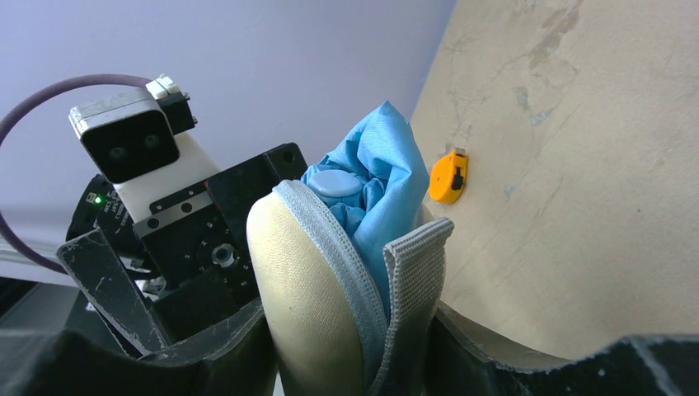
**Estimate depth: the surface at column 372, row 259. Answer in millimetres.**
89 mm

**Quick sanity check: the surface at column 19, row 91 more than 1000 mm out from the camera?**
no

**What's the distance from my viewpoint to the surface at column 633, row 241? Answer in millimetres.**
213 mm

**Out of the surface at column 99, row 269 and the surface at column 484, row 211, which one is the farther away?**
the surface at column 484, row 211

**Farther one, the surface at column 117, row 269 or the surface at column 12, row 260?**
the surface at column 12, row 260

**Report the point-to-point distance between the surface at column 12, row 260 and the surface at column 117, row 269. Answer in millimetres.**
745 mm

